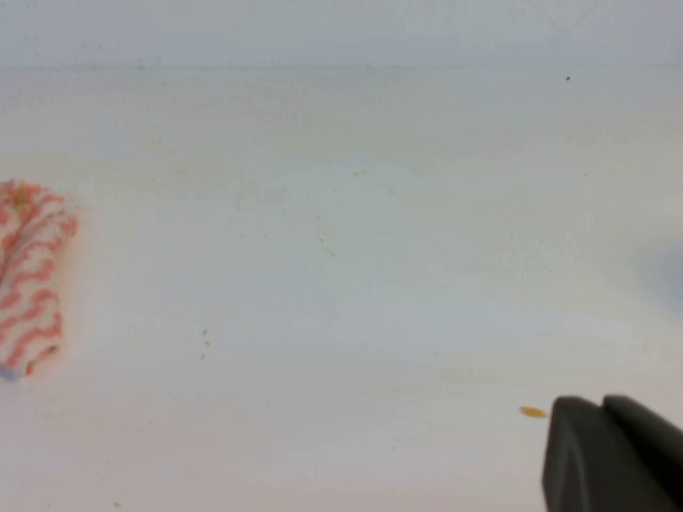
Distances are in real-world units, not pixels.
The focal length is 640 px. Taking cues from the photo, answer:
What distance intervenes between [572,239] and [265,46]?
0.948 feet

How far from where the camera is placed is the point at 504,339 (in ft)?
1.010

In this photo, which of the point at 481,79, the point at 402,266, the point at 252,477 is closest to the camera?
the point at 252,477

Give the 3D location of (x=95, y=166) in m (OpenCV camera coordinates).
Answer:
(-0.149, -0.061, 0.407)

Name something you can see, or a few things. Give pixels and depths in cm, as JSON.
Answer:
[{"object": "cloth", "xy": [30, 278], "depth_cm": 30.1}]

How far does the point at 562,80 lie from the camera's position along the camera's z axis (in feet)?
1.675

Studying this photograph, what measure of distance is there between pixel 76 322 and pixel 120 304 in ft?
0.070

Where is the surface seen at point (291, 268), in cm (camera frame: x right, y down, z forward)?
(-2.2, 0.3, 34.0)

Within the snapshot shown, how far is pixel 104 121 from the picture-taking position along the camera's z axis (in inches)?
17.69

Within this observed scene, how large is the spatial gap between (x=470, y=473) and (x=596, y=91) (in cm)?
35.8

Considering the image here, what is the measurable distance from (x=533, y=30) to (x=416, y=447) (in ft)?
1.271

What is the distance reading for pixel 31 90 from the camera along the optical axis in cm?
48.0

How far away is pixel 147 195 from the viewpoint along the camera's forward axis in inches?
15.17

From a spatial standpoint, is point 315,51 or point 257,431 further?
point 315,51

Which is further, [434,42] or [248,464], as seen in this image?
[434,42]

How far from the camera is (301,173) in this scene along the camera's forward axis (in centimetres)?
40.8

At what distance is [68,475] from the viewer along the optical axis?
0.250 m

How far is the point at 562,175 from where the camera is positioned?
0.413 m
